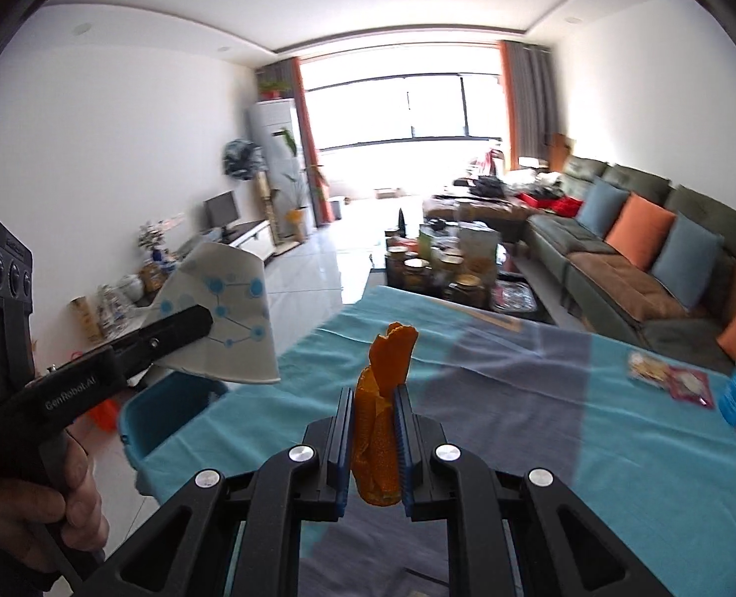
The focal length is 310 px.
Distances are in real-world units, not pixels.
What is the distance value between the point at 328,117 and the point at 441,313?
204.25 inches

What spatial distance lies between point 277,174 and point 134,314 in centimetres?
229.4

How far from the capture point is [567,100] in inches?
92.38

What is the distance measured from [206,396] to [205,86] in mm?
3130

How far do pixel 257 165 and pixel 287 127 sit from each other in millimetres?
631

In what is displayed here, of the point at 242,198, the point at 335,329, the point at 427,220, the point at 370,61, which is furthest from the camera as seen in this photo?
the point at 370,61

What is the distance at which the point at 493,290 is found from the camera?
3.498 ft

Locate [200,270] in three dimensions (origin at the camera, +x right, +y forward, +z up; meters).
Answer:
(-0.099, 0.162, 0.018)

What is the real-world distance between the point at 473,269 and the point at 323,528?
104.7cm

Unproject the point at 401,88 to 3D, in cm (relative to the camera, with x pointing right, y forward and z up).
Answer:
(52.4, 411.3, 346.7)

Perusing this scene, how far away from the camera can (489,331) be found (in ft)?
1.216

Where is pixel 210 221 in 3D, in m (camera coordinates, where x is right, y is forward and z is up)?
(-1.431, 2.464, 0.729)

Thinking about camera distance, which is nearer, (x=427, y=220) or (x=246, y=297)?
(x=246, y=297)

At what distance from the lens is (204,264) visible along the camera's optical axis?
0.534 feet

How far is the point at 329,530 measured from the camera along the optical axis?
178 millimetres

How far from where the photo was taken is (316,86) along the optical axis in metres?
4.077

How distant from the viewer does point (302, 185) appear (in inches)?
131.44

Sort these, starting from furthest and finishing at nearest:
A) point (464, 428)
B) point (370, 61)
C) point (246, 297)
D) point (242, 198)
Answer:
point (370, 61) > point (242, 198) > point (464, 428) > point (246, 297)

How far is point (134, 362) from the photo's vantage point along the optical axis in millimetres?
103

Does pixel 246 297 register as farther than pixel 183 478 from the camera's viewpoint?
No

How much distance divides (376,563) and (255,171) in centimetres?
331.6

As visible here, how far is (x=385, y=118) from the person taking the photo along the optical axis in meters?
4.439

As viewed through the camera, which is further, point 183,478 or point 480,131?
point 480,131
